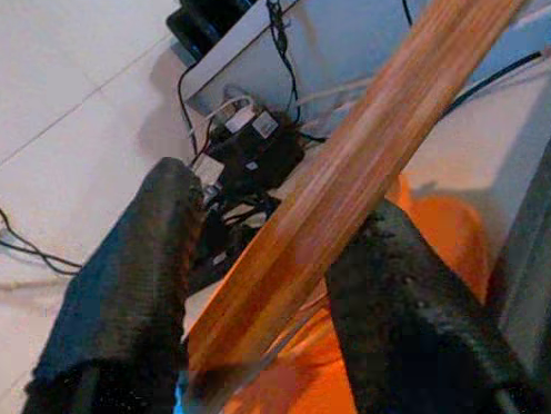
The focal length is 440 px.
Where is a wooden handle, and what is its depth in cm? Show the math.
Position in the image: (299, 243)
Edges: (342, 124), (401, 168)
Apparent size = √((401 − 342)² + (168 − 124)²) = 74 px
Physical size ≈ 1.3 cm
Distance from the camera = focal length × physical size / apparent size = 440 × 1.3 / 74 = 7.7 cm
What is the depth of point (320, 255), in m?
0.077
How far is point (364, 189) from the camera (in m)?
0.076
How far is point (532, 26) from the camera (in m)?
0.421
